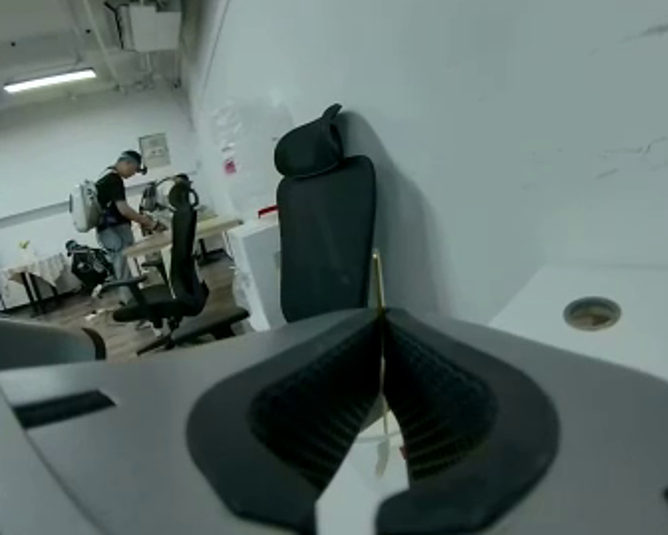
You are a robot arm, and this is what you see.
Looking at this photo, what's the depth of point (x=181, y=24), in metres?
2.654
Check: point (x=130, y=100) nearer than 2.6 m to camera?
No
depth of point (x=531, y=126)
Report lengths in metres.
0.343
